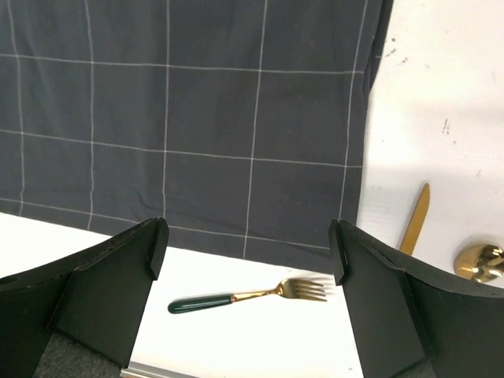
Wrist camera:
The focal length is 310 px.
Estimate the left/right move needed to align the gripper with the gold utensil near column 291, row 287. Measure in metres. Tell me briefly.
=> Roughly 0.042 m to the right.
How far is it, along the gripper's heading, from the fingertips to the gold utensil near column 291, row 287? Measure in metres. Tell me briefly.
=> 0.053 m more.
